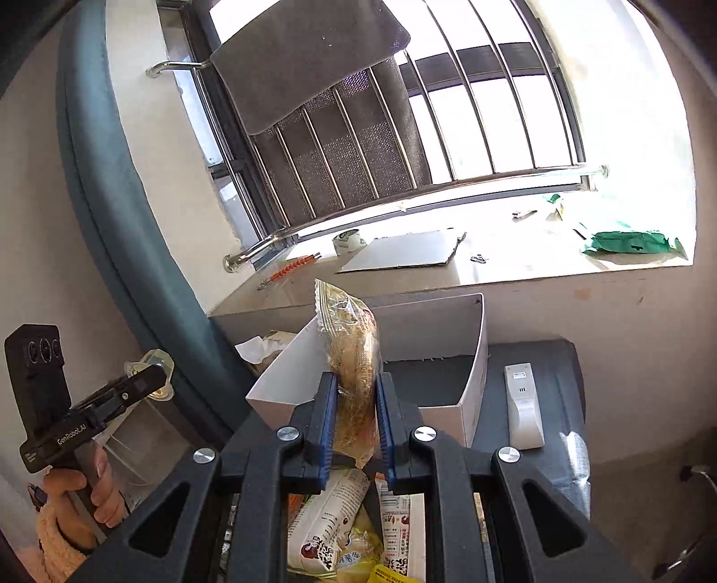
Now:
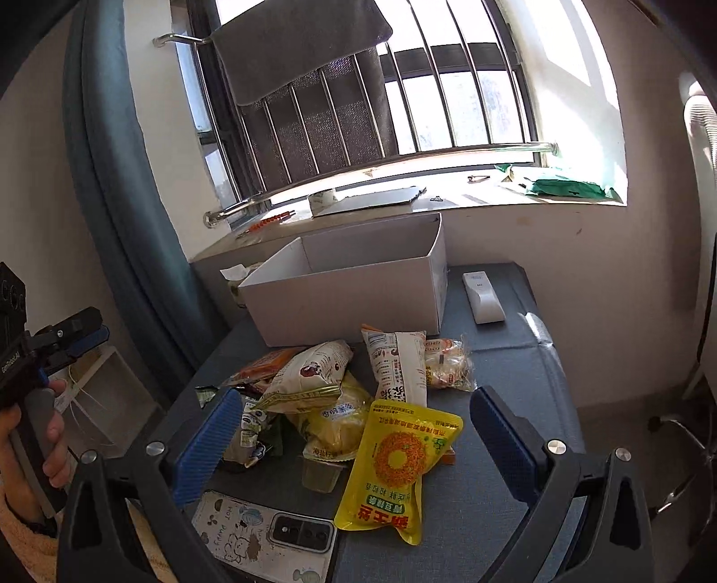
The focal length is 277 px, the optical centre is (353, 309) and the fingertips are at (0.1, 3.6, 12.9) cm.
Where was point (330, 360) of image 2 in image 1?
[337, 520]
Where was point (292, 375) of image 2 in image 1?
[293, 550]
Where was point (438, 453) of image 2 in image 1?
out of view
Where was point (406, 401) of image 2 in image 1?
[407, 574]
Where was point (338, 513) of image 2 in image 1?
out of view
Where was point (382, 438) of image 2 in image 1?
out of view
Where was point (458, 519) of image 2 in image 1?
out of view
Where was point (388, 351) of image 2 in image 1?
[399, 518]
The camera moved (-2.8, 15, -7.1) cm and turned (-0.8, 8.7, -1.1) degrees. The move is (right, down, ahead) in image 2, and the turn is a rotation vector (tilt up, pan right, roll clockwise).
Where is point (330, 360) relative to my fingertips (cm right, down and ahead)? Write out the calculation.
Match in image 1: (337, 520)
Lens distortion: too large to triangulate
Depth by eye: about 28.2 cm
Right of the camera = (x - centre x) * depth / focal length = (330 - 353) * 28.2 / 277 = -2.3 cm
Down from the camera = (y - centre y) * depth / focal length = (360 - 309) * 28.2 / 277 = 5.2 cm
Offset = (right, down, depth) - fingertips = (-2.3, 5.2, 28.2) - (0.1, 3.6, 12.9) = (-2.4, 1.6, 15.3) cm
Between the fingers? no
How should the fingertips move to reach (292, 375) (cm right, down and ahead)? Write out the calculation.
Match in image 1: (293, 550)
Lens distortion: too large to triangulate
Depth by eye: about 23.0 cm
Right of the camera: about -5.3 cm
Down from the camera: about 5.7 cm
Offset = (right, down, depth) - fingertips = (-5.3, 5.7, 23.0) - (0.1, 3.6, 12.9) = (-5.4, 2.1, 10.1) cm
Between the fingers? no
